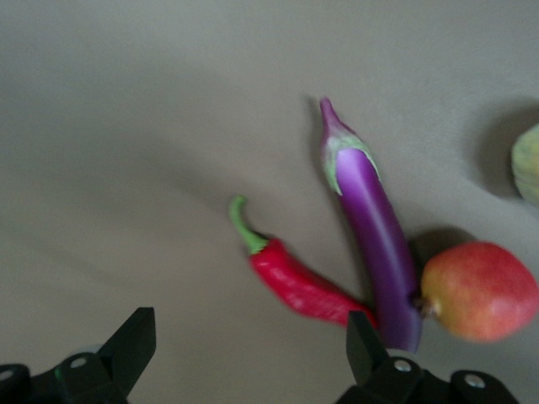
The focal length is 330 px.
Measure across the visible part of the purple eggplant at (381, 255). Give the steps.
True span ≈ 22.1 cm
Edges: (332, 106), (414, 351)
Apparent span = √((414 − 332)² + (351 − 106)²) = 258 px
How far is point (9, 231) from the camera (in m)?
0.324
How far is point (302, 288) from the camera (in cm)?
29.3
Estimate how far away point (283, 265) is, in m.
0.288
